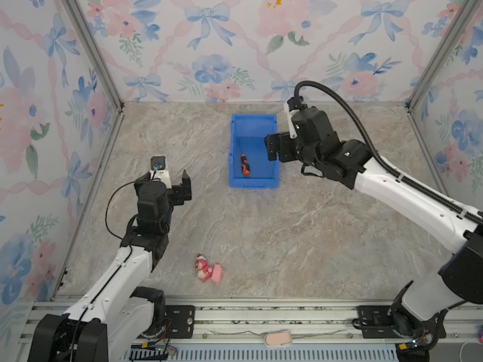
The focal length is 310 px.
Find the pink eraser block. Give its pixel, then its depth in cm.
(273, 339), 70.5 cm
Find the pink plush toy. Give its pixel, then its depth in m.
(206, 273), 0.799 m
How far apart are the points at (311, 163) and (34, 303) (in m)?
0.788
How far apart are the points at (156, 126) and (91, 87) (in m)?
0.255
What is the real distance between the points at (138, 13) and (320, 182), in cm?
79.5
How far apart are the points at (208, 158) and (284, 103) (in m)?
0.398
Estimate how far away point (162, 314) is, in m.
0.692
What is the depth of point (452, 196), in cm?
102.4
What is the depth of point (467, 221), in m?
0.443
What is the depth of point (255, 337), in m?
0.740
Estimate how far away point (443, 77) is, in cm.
107.7
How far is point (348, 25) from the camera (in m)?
1.004
